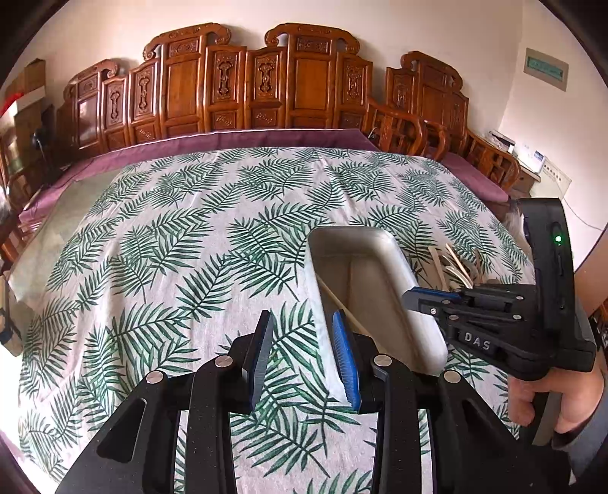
Input: How far from the camera would you say point (142, 329) is?
Output: 23.0 cm
Input: Would point (469, 207) be more than 23 cm from the camera in this shot? Write 1 for yes and 0 for no.
Output: 1
Input: What is the distance between the camera and point (298, 288)?
Output: 30.0 cm
Input: Taking depth into account, what's the distance between point (323, 449) and point (153, 382)?
Output: 18.8 cm
Input: Roughly how much farther back than point (153, 382) is point (241, 228)?
Output: 30.0 cm
Input: Point (422, 179) and point (323, 449): which is further from the camera?
Output: point (422, 179)
Input: Calculate the distance from point (142, 329) to point (241, 228).
Output: 21.6 cm
